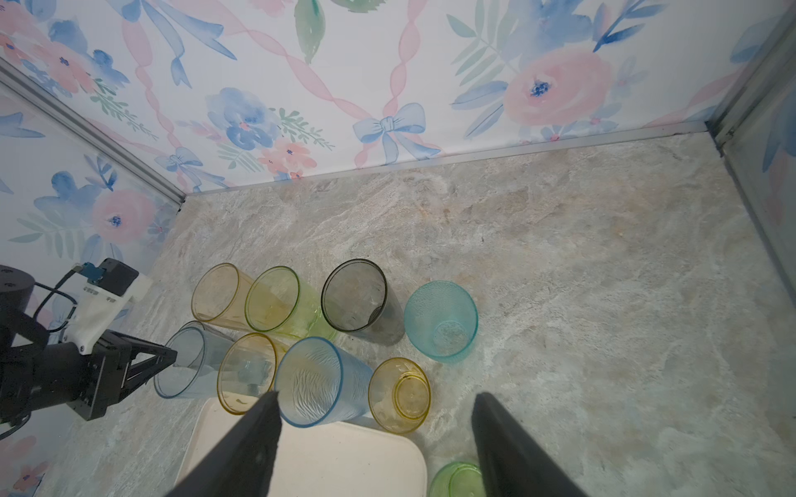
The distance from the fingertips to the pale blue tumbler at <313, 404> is 300 mm.
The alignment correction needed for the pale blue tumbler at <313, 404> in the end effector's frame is 86 mm left and 232 mm down.
